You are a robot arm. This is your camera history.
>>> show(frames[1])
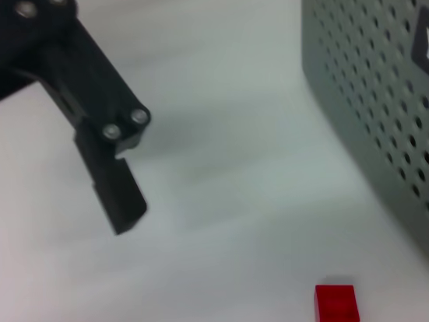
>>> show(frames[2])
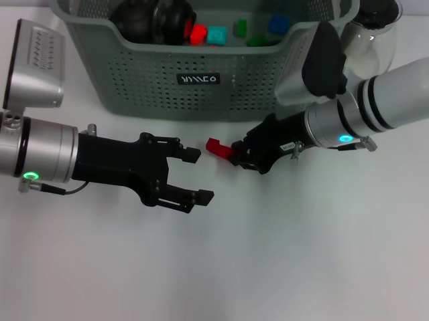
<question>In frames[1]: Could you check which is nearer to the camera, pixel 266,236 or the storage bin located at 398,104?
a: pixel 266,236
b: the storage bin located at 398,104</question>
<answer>b</answer>
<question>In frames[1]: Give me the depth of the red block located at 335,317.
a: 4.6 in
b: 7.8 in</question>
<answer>b</answer>
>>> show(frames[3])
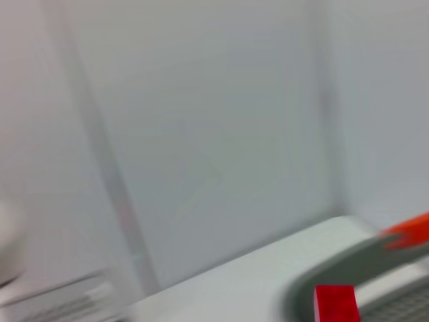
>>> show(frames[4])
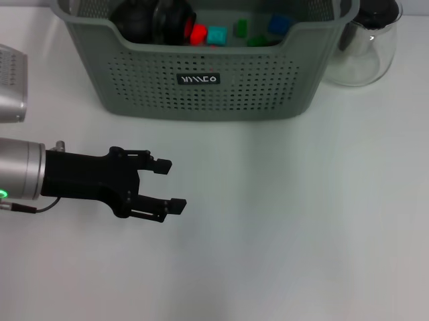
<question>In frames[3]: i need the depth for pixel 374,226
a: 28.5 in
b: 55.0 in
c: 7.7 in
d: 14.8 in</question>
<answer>a</answer>
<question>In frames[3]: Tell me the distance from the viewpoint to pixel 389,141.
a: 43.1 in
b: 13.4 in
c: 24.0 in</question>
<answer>c</answer>
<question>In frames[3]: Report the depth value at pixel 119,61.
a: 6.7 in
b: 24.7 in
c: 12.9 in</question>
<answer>b</answer>
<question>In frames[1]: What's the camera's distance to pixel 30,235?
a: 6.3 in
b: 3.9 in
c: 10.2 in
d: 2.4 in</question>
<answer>c</answer>
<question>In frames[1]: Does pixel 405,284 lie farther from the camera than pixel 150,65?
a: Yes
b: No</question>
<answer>b</answer>
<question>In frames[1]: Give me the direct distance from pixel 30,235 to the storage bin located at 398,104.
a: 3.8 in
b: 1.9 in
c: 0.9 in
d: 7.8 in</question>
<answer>d</answer>
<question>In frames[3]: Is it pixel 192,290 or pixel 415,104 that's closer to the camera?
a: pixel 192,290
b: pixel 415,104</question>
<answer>b</answer>
